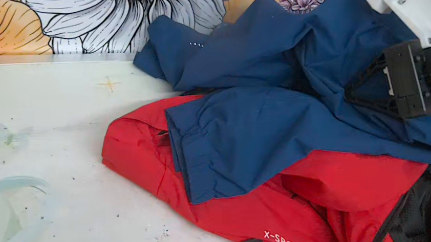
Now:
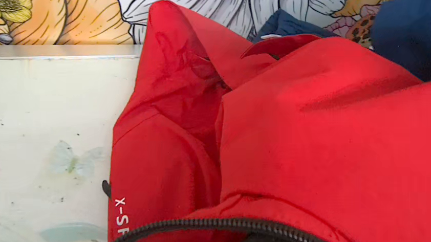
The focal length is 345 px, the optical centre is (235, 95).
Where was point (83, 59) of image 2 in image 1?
[10, 66]
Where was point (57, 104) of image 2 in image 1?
out of view
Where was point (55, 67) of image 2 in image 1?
out of view
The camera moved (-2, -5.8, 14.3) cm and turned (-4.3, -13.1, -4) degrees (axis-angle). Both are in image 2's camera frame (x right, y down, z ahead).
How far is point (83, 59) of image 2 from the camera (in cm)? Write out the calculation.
Same point in image 1: (10, 66)
Lens distortion: small
With the camera's turn undone = (10, 66) rotated by (4.3, 13.1, 4) degrees = (111, 33)
Disparity in x = 111 - 83 = 28 px
Pixels from centre = 111 - 235 = -124 px
Depth = (focal length * move right - pixels from centre * move ahead) / disparity = (345 * (-2) - (-124) * 14.3) / 28 = (-690 - (-1773.2)) / 28 = 1083.2 / 28 = 38.7 cm
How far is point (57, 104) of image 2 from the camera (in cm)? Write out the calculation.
Same point in image 1: out of view, so can't triangulate
Depth ~ 34.4 cm
